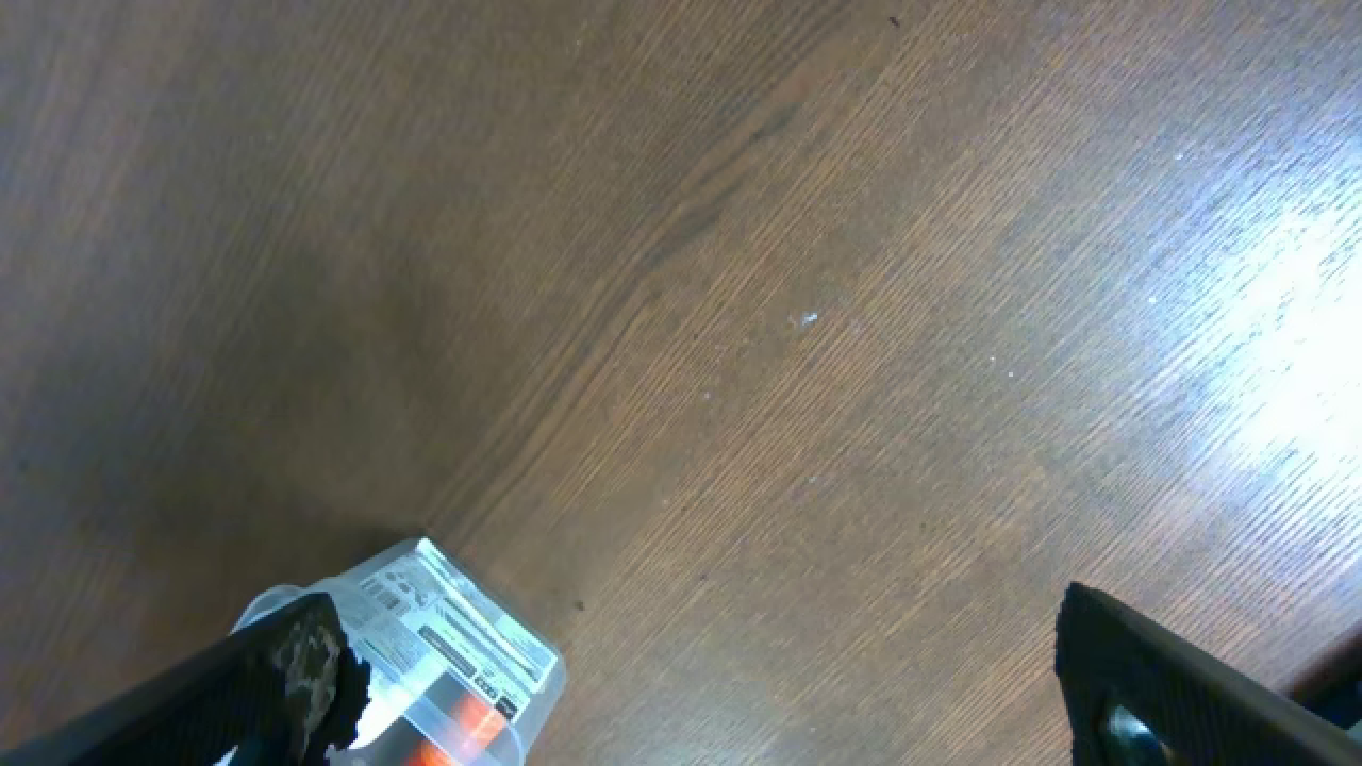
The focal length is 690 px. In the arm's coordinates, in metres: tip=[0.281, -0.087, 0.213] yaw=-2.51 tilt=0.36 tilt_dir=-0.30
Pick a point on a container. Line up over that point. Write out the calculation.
Container: at (471, 673)
Where the gripper would land: (785, 389)
Offset right in the image: about -0.126 m
Offset up in the image: about -0.120 m
Image right, in the arm's axes = (cos(yaw), sin(yaw)) = (cos(-2.51), sin(-2.51)) = (-0.807, -0.590)
Image up, in the arm's axes = (-sin(yaw), cos(yaw)) = (0.590, -0.807)
Move = offset right * image right + offset up * image up = -0.126 * (-0.807, -0.590) + (-0.120) * (0.590, -0.807) = (0.031, 0.171) m
Target = tip + move = (0.281, -0.087) + (0.031, 0.171) = (0.312, 0.084) m
Length of the move = sqrt(0.031^2 + 0.171^2) = 0.174 m
Already lined up (within 0.02 m)? 0.174 >= 0.02, so no
